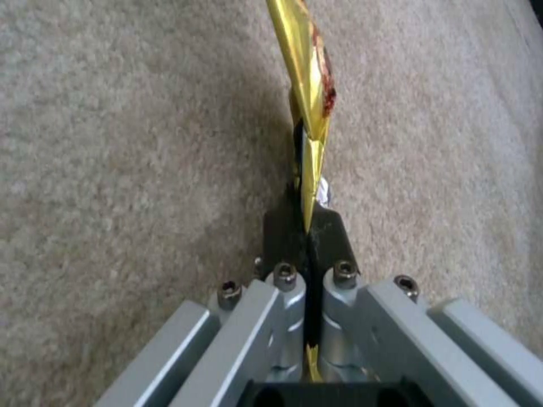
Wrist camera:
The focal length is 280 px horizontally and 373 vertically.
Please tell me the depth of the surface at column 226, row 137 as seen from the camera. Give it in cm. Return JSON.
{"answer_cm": 12.3}
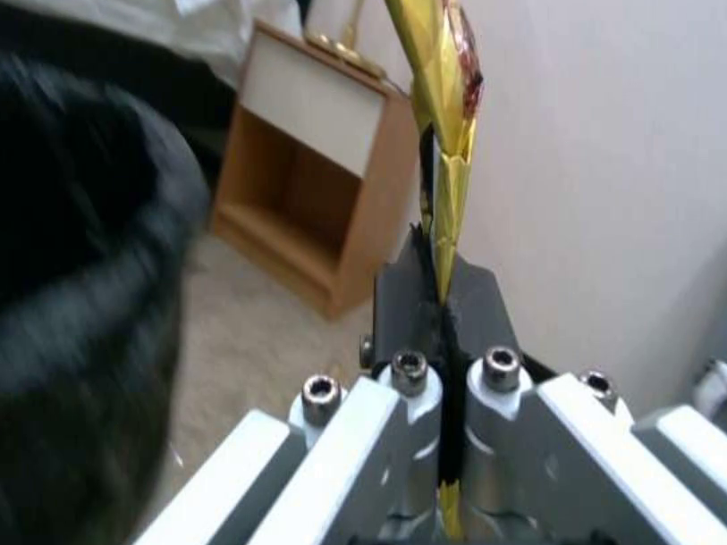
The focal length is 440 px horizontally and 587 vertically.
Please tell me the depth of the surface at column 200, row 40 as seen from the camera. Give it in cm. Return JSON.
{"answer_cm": 96.8}
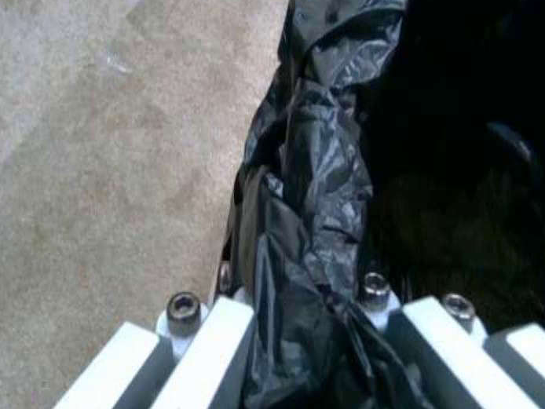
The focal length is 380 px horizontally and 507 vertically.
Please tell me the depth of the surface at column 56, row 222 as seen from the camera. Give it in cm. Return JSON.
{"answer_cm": 40.2}
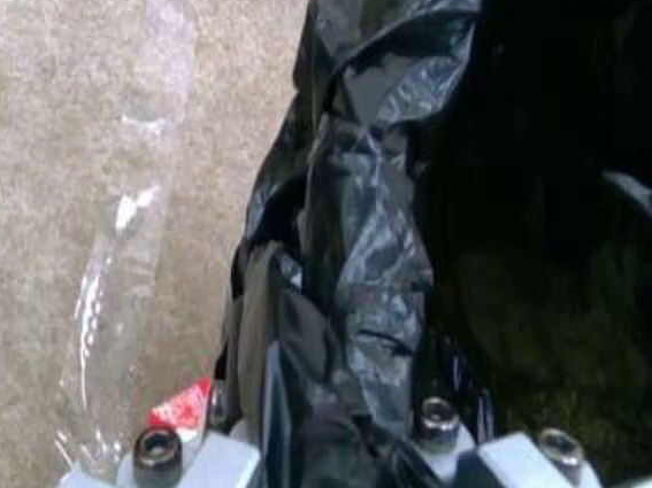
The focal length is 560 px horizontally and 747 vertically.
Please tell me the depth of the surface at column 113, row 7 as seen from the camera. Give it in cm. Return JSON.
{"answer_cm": 48.2}
